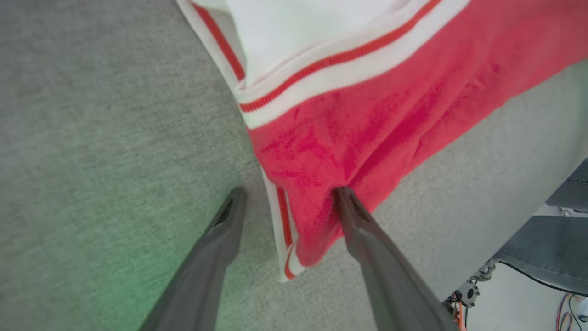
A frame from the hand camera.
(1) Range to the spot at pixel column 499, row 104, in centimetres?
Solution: Estimated at 14.4 centimeters.
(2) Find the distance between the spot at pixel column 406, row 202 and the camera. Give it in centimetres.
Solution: Roughly 13.9 centimeters.
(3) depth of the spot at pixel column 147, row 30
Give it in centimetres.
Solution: Roughly 8.8 centimeters.
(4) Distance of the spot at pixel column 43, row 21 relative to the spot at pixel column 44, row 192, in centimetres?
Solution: Looks like 6.4 centimeters.
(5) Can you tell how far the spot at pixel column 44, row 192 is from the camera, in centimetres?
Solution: Estimated at 8.1 centimeters.
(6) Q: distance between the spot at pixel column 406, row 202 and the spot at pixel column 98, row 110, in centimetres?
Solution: Close to 16.0 centimeters.
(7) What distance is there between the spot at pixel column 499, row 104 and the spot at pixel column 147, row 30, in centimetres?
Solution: Best guess: 20.2 centimeters.
